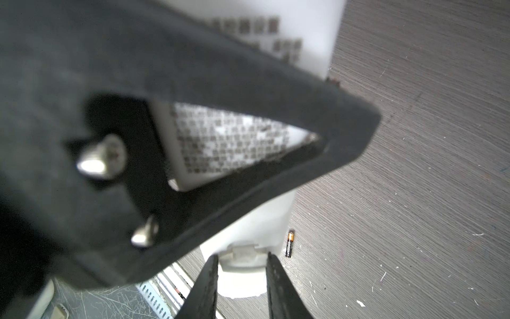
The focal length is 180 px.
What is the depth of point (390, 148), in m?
0.290
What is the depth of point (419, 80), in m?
0.281
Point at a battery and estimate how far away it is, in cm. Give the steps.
Position in the image: (289, 242)
Endpoints: (287, 257), (291, 231)
Size in pixels = sqrt((291 - 287)^2 + (257 - 231)^2) = 26 px
Real size: about 4.6 cm
Depth = focal length * real size / size in pixels = 180 * 4.6 / 26 = 31.8 cm
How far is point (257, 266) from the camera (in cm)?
9.2
